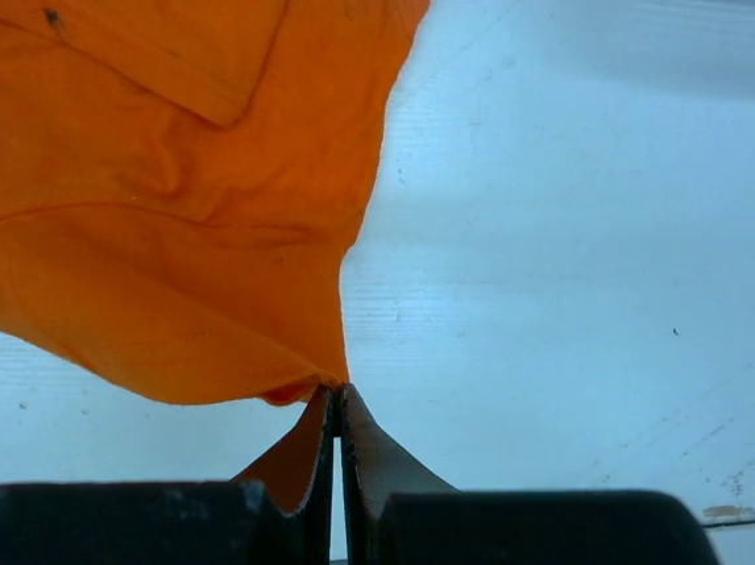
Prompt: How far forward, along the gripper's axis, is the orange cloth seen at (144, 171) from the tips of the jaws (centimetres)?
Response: Around 13 centimetres forward.

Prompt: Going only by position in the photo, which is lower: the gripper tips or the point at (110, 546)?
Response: In the photo, the point at (110, 546) appears lower than the gripper tips.

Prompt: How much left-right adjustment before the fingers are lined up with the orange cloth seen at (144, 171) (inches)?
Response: Looks like 4 inches left.

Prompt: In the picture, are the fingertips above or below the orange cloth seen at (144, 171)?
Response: In the picture, the fingertips are below the orange cloth seen at (144, 171).

